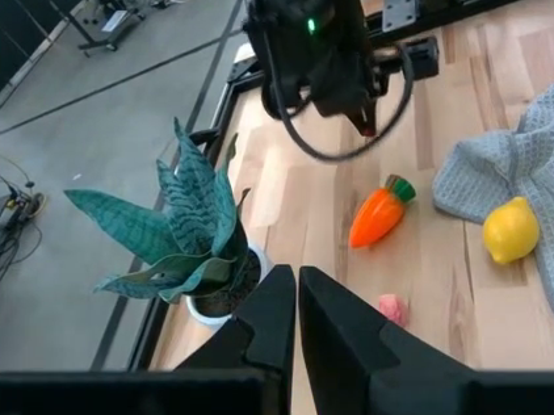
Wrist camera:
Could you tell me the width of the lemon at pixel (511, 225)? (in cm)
The lemon at pixel (511, 225): about 4.5 cm.
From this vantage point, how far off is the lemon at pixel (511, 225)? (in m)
The lemon at pixel (511, 225) sits about 0.366 m away.
